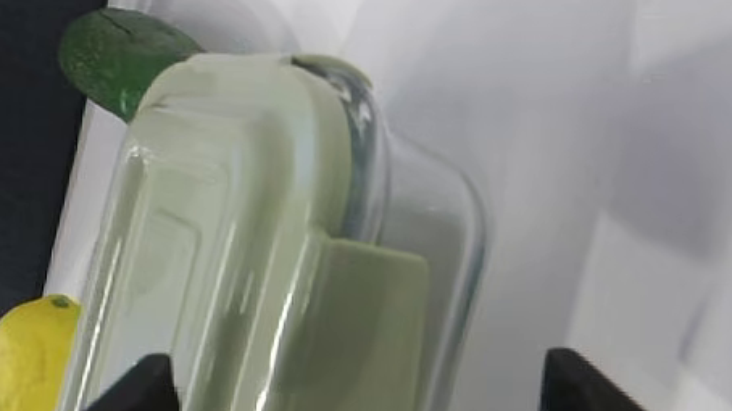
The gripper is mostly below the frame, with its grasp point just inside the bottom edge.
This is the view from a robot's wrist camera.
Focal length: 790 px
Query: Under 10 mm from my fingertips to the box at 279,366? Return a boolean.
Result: False
